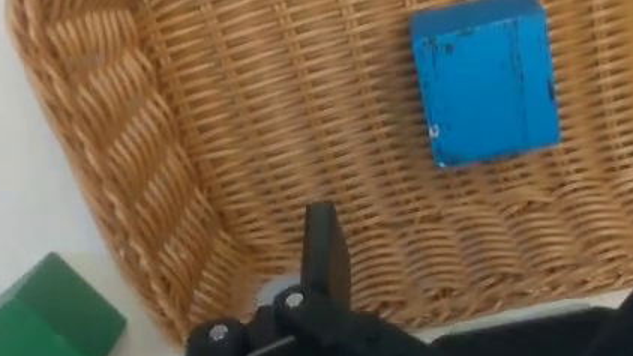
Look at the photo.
> To retreat from the basket at (114,119), should a gripper at the image's centre head left or right in the picture?
Right.
> If one sentence says the basket at (114,119) is not left of centre and another says the basket at (114,119) is not right of centre, which sentence is correct, the first or the second?
The second.
> Suppose you trimmed away the left half of the picture. Would most of the blue cube at (483,77) remain?
Yes.
